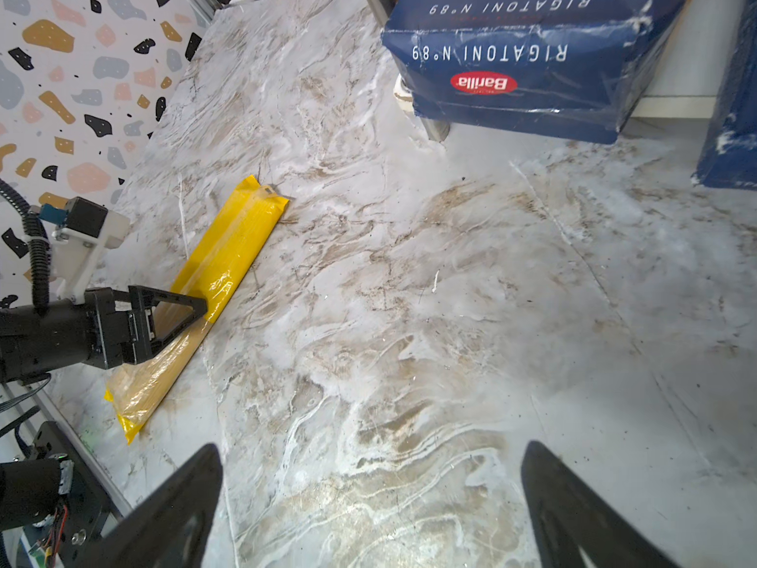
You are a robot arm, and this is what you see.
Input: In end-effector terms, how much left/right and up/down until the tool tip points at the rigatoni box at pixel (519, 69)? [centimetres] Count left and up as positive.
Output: (-7.6, 10.1)
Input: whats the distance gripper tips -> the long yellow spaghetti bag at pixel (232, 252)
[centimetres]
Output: 32.5
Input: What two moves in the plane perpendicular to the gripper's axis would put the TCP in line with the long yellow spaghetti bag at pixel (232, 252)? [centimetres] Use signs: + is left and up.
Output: (16.1, -5.7)
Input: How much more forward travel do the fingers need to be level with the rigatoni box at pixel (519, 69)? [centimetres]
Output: 13.9
